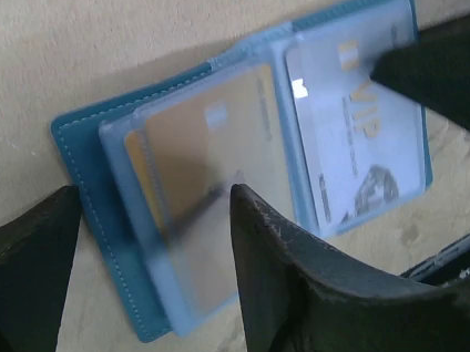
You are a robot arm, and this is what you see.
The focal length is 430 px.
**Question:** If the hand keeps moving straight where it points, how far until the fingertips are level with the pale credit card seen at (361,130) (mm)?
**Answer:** 39 mm

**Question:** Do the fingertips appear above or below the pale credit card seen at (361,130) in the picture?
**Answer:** below

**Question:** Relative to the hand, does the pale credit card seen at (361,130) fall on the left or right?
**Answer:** right

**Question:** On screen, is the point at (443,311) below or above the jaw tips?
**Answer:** below

